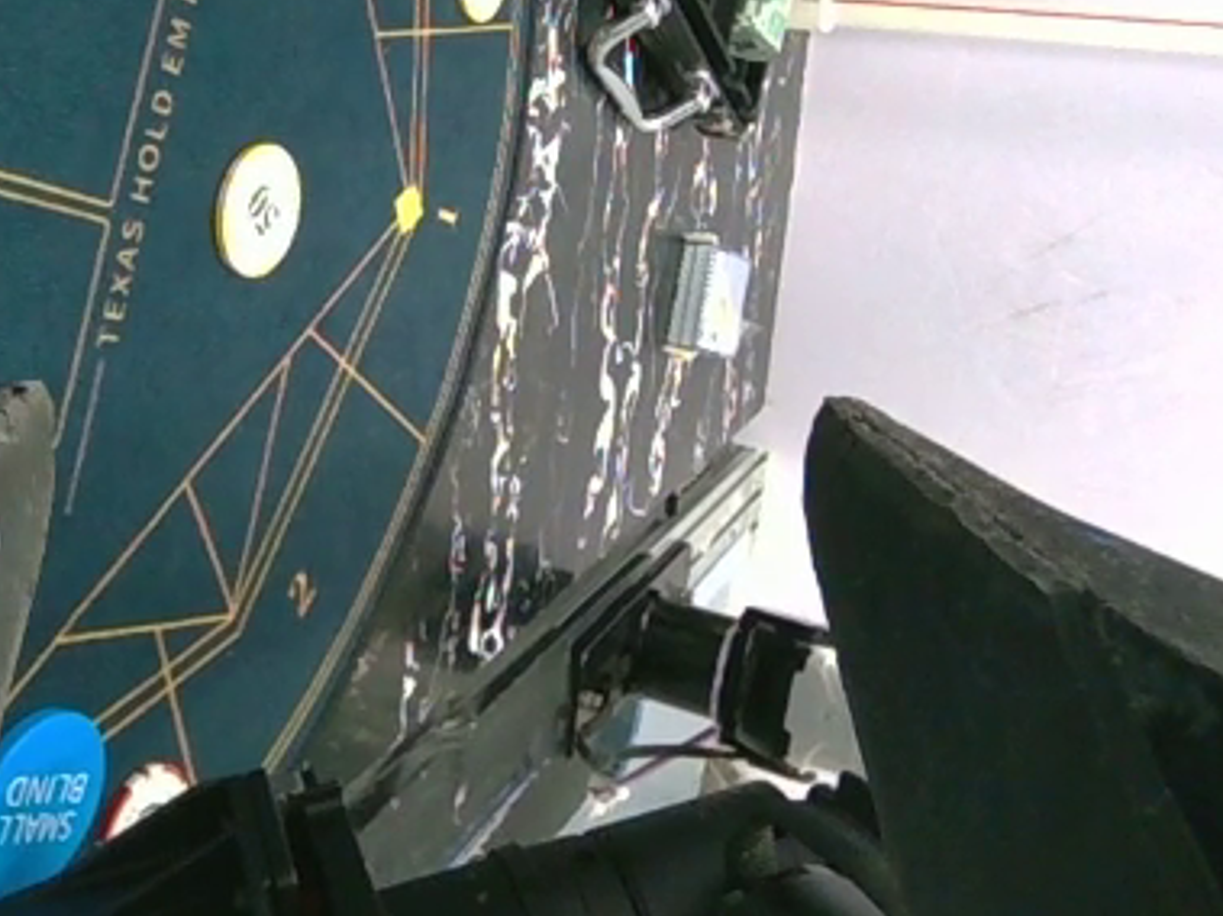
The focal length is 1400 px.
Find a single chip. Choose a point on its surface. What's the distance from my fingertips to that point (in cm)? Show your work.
Where the fingertips would meet: pixel (420, 418), depth ≈ 14.9 cm
Single chip: pixel (259, 208), depth ≈ 41.8 cm
Ahead = object depth - fingertip depth = 41.8 - 14.9 = 26.9 cm
Right of the fingertips ≈ -5.2 cm
Down from the fingertips ≈ -3.1 cm
Total distance = √(ahead² + right² + down²) = √(26.9² + (-5.2)² + (-3.1)²) = 27.6 cm
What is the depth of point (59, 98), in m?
0.338
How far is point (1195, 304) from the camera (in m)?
0.967
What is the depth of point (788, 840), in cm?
32.7
